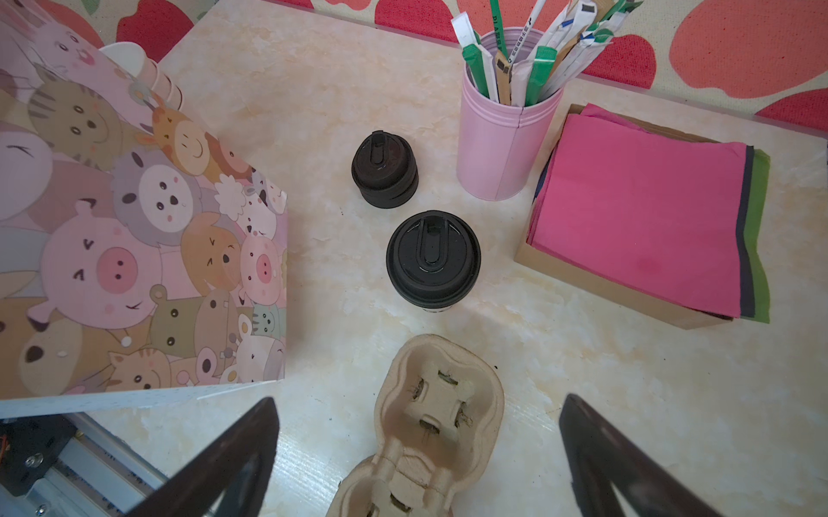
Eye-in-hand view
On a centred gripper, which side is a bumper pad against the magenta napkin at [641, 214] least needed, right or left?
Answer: Left.
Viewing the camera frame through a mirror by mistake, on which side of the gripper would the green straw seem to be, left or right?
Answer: Left.
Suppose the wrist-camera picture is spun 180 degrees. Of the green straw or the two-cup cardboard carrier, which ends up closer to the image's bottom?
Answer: The green straw.
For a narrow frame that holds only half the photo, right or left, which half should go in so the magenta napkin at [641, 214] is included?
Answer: Right.
